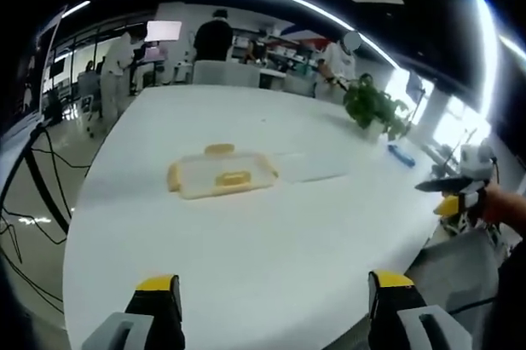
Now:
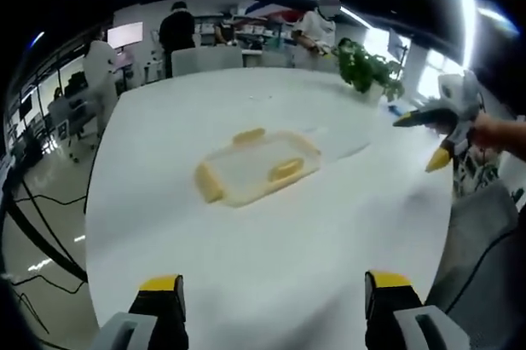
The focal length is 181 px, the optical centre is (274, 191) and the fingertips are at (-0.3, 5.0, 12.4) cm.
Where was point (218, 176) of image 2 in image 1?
[180, 174]
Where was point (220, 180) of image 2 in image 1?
[180, 177]
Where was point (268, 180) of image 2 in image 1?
[215, 185]
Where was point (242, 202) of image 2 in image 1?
[190, 196]
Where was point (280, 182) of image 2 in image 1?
[226, 188]
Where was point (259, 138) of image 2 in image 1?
[229, 152]
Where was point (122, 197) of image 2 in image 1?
[114, 172]
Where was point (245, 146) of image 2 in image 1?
[214, 156]
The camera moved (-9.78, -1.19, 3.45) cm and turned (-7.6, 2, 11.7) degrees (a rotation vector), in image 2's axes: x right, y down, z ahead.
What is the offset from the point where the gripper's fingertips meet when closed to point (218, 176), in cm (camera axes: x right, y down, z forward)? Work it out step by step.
Match in image 1: (180, 174)
Lens distortion: too large to triangulate
Estimated depth ~ 24.5 cm
Right of the camera ~ -7.9 cm
Down from the camera ~ -2.0 cm
From the fingertips = (right, down, depth) - fingertips = (-7.9, -2.0, 24.5) - (-0.3, 5.0, 12.4) = (-7.6, -7.0, 12.1) cm
Between the fingers? no
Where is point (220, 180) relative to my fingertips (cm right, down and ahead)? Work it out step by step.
Match in image 1: (180, 177)
Lens distortion: too large to triangulate
Estimated depth ~ 23.8 cm
Right of the camera ~ -7.4 cm
Down from the camera ~ -1.4 cm
From the fingertips = (right, down, depth) - fingertips = (-7.4, -1.4, 23.8) - (-0.3, 5.0, 12.4) = (-7.1, -6.4, 11.4) cm
Between the fingers? no
